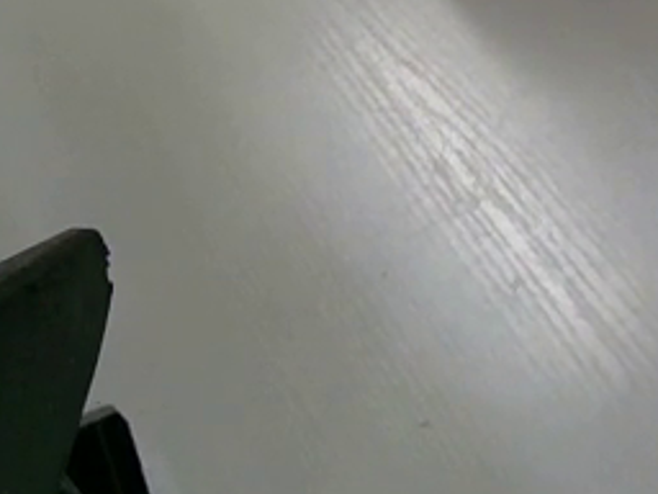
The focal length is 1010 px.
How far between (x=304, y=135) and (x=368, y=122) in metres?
0.028

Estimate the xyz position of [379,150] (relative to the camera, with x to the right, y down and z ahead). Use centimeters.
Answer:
(2.1, -4.0, 41.4)

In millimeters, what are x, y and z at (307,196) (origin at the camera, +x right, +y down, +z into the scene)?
(-8, -21, 419)

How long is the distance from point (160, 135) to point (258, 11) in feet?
0.230

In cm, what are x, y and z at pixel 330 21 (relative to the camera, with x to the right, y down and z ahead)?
(0.1, -9.9, 43.9)

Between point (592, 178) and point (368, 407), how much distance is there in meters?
0.121

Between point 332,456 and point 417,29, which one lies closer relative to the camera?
point 332,456

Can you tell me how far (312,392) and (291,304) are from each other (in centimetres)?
3.6

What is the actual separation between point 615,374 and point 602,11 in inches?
5.78

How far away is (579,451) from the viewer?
358 mm

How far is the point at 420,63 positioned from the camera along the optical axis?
0.419 metres

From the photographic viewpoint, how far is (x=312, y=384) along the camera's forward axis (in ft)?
1.302

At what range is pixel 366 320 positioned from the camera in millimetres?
397

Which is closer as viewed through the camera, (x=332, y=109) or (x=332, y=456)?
(x=332, y=456)

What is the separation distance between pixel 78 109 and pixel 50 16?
5.6cm

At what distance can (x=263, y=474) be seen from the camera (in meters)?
0.393

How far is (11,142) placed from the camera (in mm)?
476

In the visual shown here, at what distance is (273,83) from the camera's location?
43.9cm

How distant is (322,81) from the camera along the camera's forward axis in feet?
1.416

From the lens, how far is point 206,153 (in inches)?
17.35
